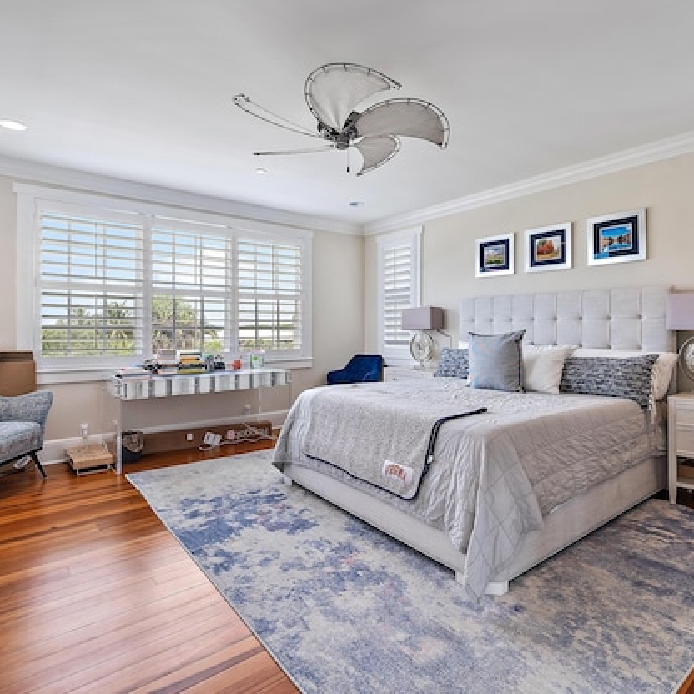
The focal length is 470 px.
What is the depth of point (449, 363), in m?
4.270
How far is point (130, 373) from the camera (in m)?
4.146
